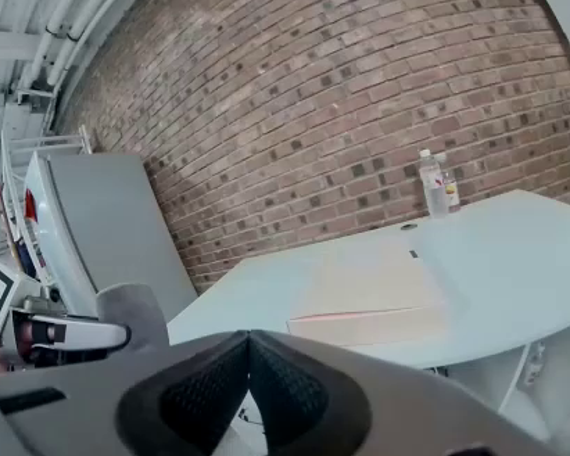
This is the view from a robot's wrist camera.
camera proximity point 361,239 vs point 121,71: Point 361,239.
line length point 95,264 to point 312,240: 93 cm.
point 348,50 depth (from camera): 64 cm.
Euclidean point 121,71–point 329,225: 158 cm.
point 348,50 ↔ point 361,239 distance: 70 cm.
